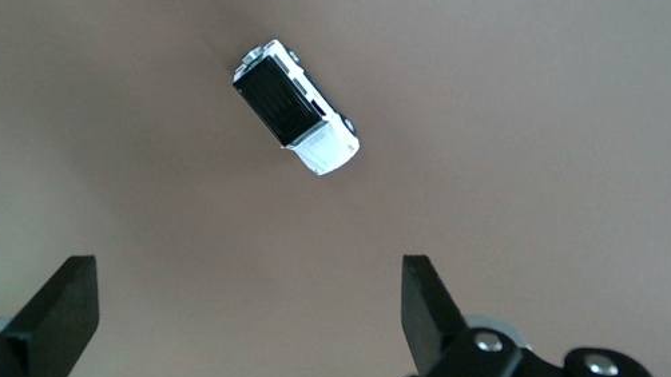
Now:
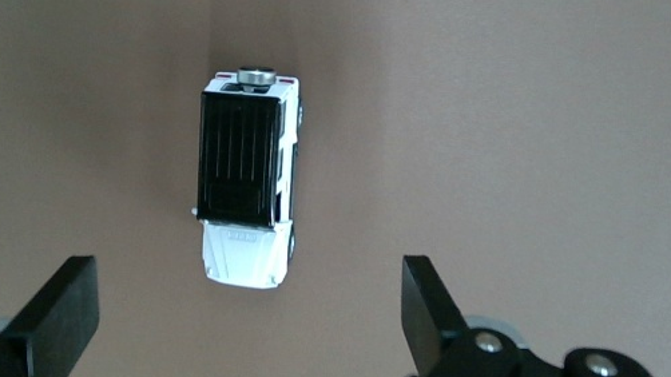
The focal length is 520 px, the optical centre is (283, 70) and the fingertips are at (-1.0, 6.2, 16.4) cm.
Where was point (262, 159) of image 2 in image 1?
[287, 90]
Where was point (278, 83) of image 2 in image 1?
[266, 49]
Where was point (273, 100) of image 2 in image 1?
[267, 58]
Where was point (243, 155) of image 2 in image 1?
[276, 96]
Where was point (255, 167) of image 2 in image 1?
[287, 96]
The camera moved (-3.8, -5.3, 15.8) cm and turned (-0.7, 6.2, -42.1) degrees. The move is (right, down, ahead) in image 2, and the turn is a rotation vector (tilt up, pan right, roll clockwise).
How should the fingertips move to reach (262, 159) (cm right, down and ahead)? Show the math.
Match in image 1: (287, 90)
Lens distortion: small
Without the rotation = (287, 90) rotated by (0.7, -6.2, 42.1) degrees = (223, 62)
Shift in y = 62 − 159 = -97 px
Pixels from centre = 62 − 70 = -8 px
Depth = (focal length × move down − pixels from centre × move ahead) ÷ shift = (520 × (-5.3) − (-8) × 15.8) ÷ (-97) = (-2756 − (-126.4)) ÷ (-97) = -2629.6 ÷ (-97) = 27.1 cm
Right of the camera = (x − centre x) × depth ÷ focal length = (262 − 283) × 27.1 ÷ 520 = -1.1 cm
Down from the camera = (y − centre y) × depth ÷ focal length = (159 − 70) × 27.1 ÷ 520 = 4.6 cm
From the fingertips = (right, down, depth) − fingertips = (-1.1, 4.6, 27.1) − (-1.0, 6.2, 16.4) = (-0.1, -1.6, 10.7) cm
Would closing now pinch that exact spot? no
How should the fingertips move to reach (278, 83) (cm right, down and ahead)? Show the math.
Match in image 1: (266, 49)
Lens distortion: small
Without the rotation = (266, 49) rotated by (0.7, -6.2, 42.1) degrees = (235, 17)
Shift in y = 17 − 83 = -66 px
Pixels from centre = 17 − 70 = -53 px
Depth = (focal length × move down − pixels from centre × move ahead) ÷ shift = (520 × (-5.3) − (-53) × 15.8) ÷ (-66) = (-2756 − (-837.4)) ÷ (-66) = -1918.6 ÷ (-66) = 29.1 cm
Right of the camera = (x − centre x) × depth ÷ focal length = (278 − 283) × 29.1 ÷ 520 = -0.3 cm
Down from the camera = (y − centre y) × depth ÷ focal length = (83 − 70) × 29.1 ÷ 520 = 0.7 cm
From the fingertips = (right, down, depth) − fingertips = (-0.3, 0.7, 29.1) − (-1.0, 6.2, 16.4) = (0.7, -5.5, 12.7) cm
Would closing now pinch that exact spot? no
